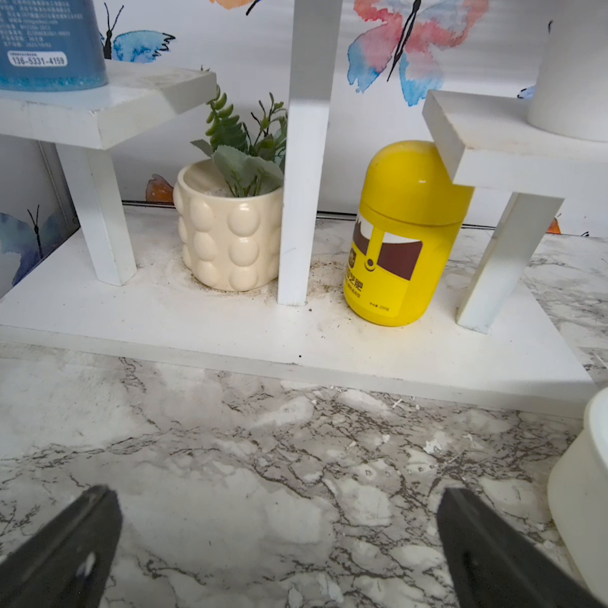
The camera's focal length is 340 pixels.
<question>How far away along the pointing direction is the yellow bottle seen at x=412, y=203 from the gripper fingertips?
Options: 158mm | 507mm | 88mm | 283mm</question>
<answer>158mm</answer>
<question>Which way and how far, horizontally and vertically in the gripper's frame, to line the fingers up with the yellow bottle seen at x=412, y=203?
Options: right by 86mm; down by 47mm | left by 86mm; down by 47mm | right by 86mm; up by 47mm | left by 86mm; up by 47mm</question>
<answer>right by 86mm; up by 47mm</answer>
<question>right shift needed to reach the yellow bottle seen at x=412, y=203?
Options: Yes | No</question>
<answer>Yes</answer>
